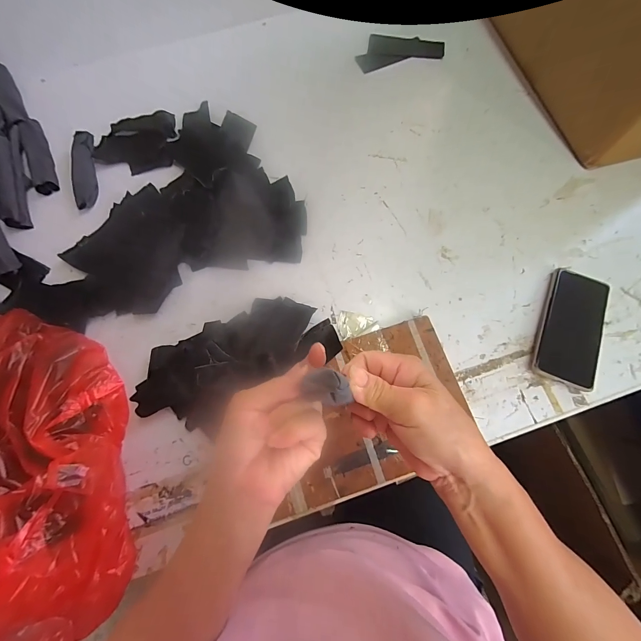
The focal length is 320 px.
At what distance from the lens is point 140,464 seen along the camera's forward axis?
0.401m

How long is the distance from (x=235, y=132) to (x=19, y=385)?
46.2 cm

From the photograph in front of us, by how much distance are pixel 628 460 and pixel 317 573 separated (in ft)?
3.426

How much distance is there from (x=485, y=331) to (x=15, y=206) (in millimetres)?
735

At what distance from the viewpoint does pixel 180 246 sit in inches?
18.49

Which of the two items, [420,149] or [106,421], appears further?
[420,149]

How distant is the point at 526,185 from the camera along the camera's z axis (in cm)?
50.8

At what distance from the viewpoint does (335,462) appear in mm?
383

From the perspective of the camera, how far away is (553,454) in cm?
64.9

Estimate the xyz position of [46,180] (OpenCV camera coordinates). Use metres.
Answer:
(-0.446, -0.228, 0.514)

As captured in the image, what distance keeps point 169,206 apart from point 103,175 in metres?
0.159

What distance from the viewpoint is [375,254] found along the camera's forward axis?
477mm

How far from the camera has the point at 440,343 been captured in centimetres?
42.3

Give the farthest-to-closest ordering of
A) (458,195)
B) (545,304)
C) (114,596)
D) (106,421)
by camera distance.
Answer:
(458,195) → (545,304) → (106,421) → (114,596)

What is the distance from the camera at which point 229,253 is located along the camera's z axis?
47.8 centimetres

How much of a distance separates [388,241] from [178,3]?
67.4cm

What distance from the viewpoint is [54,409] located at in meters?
0.357

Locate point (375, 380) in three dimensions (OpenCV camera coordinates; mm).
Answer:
(38, 42, 221)

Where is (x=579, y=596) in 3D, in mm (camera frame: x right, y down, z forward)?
(165, 175, 201)

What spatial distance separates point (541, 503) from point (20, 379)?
2.999 ft

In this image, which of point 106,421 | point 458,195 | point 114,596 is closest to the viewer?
point 114,596

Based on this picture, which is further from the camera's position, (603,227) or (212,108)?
(212,108)

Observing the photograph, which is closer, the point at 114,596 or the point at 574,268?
the point at 114,596
